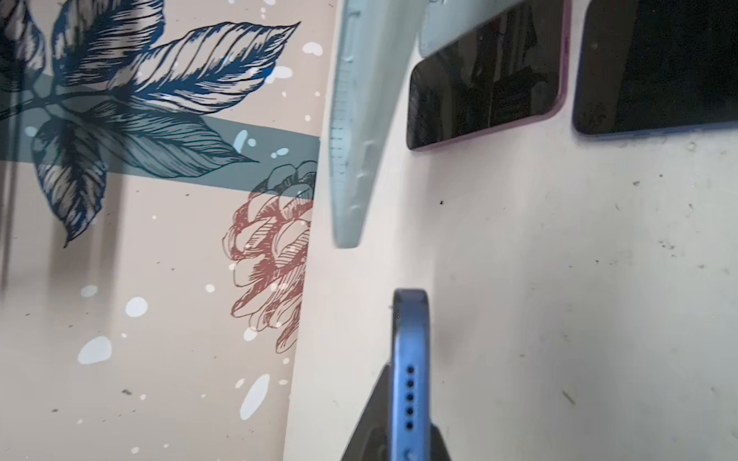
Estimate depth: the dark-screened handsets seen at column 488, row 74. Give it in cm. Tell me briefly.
The dark-screened handsets seen at column 488, row 74 is at a depth of 24 centimeters.
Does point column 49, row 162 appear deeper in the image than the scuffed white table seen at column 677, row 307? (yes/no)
yes
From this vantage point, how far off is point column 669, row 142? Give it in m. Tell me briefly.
The distance between the lens and point column 669, row 142 is 0.15 meters.
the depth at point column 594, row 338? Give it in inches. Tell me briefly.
Point column 594, row 338 is at a depth of 7 inches.
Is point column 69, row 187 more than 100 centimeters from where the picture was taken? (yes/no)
no
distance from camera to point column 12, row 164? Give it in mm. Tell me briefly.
From where the picture was taken, point column 12, row 164 is about 427 millimeters away.
